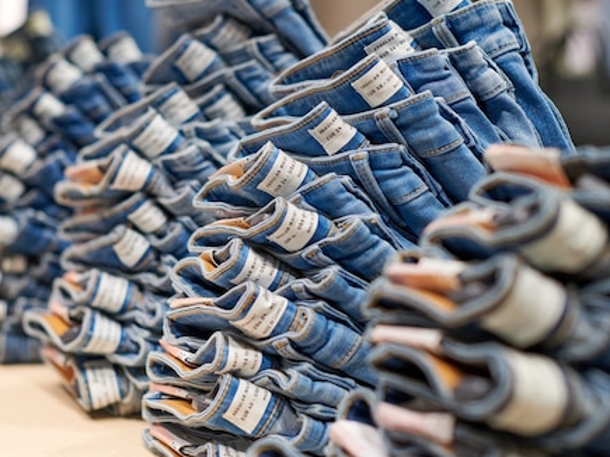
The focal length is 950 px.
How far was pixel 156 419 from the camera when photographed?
0.77 metres

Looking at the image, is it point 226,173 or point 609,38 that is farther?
point 609,38

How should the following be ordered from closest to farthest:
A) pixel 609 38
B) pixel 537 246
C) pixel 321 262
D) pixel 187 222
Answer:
pixel 537 246 < pixel 321 262 < pixel 187 222 < pixel 609 38

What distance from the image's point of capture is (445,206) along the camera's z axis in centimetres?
69

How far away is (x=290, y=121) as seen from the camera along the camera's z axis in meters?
0.74

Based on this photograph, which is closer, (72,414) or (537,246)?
(537,246)

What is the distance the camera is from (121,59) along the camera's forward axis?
3.76 ft

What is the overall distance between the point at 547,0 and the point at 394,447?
11.0ft

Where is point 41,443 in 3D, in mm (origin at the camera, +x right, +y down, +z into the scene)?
(-229, 187, 826)

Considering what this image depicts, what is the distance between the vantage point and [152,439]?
79cm

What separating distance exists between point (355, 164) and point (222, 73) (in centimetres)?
29

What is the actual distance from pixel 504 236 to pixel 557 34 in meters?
3.13

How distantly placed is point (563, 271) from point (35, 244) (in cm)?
77

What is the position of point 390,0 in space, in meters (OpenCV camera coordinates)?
(0.07, -0.19, 0.78)

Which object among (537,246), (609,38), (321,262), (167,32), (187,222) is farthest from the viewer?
(609,38)

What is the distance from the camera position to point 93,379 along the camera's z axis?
35.2 inches

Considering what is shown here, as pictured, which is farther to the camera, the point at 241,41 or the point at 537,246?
the point at 241,41

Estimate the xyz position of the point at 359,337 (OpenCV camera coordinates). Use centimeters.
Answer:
(4, 8, 68)

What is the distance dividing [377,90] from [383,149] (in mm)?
44

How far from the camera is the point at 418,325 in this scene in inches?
20.0

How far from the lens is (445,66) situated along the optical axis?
0.70 m

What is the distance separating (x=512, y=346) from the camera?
0.46 meters

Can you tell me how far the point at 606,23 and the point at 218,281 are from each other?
292cm
